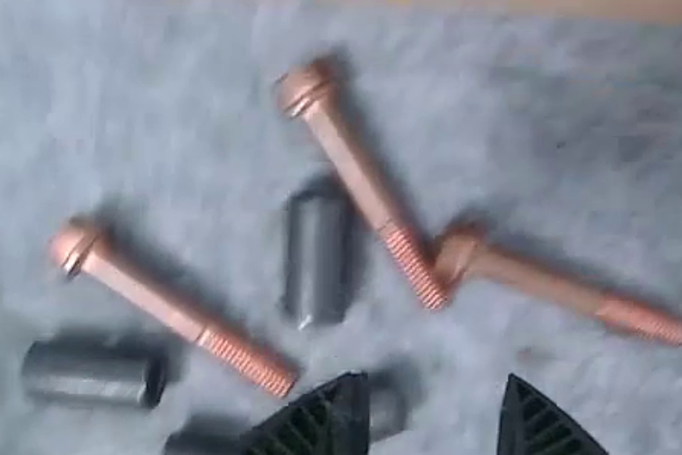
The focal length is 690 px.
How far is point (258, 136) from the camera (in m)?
0.190
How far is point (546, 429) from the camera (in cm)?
11.6
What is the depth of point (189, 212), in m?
0.194
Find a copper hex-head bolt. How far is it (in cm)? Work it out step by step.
Location: (83, 246)
Edges: (58, 232), (281, 396)
Span in the image = √((281 − 58)² + (396 − 232)²) = 277 px
Physical span ≈ 7.3 cm
Distance = focal length × physical span / span in the image = 690 × 7.3 / 277 = 18.2 cm
